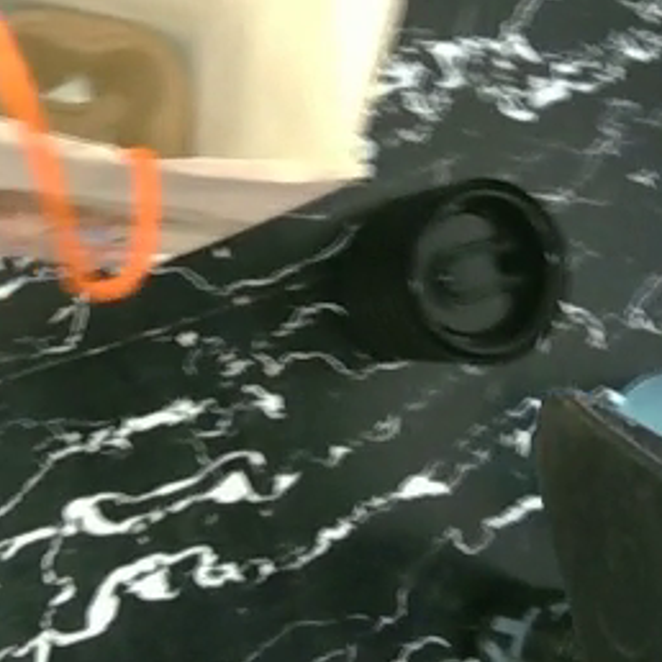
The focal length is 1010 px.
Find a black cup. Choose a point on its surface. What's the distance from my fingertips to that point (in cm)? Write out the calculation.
Where the fingertips would meet: pixel (241, 409), depth ≈ 14.9 cm
Black cup: pixel (452, 268), depth ≈ 49.5 cm
Forward = object depth - fingertip depth = 49.5 - 14.9 = 34.6 cm
Right of the fingertips ≈ 10.0 cm
Down from the fingertips ≈ -2.4 cm
Straight-line distance = sqrt(forward^2 + right^2 + down^2) = sqrt(34.6^2 + 10.0^2 + (-2.4)^2) = 36.1 cm
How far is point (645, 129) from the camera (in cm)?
63.2
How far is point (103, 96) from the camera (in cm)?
51.0
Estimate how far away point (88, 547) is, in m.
0.49
